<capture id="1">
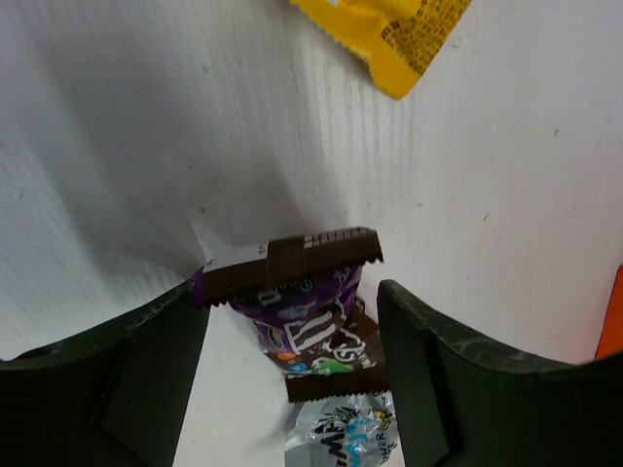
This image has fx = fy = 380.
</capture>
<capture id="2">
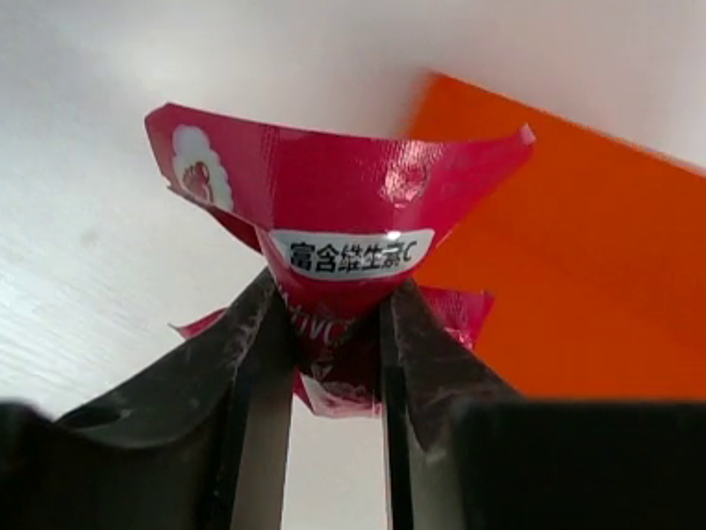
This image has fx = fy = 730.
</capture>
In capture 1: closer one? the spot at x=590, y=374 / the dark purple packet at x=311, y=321 the spot at x=590, y=374
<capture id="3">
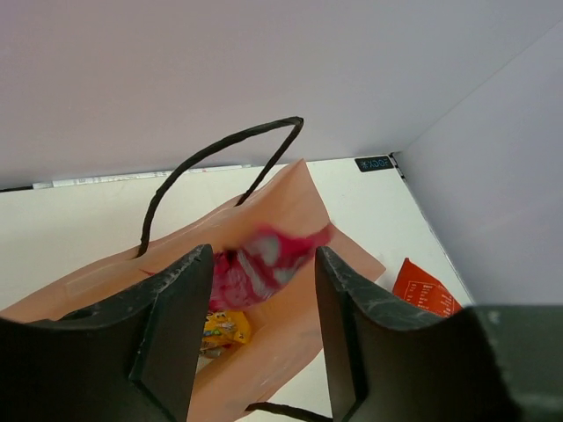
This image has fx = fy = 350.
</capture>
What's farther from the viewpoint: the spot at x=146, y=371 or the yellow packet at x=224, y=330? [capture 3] the yellow packet at x=224, y=330
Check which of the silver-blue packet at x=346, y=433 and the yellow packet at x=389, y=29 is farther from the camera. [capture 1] the silver-blue packet
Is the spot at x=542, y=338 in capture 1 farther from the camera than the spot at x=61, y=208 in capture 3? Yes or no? no
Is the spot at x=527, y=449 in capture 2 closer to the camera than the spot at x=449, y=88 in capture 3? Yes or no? yes
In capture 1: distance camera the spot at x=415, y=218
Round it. roughly 0.17 m
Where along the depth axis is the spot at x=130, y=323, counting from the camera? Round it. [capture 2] roughly 0.30 m
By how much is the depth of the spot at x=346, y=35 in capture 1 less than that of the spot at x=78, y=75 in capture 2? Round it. 0.16 m
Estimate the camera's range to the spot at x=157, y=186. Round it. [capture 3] roughly 0.51 m
